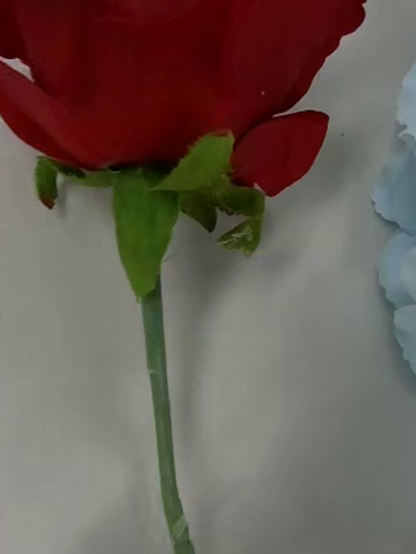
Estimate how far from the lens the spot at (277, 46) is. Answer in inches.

4.1in

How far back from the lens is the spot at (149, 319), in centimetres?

15.4cm

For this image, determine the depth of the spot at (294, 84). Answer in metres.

0.114m

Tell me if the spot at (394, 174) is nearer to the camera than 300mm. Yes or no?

Yes

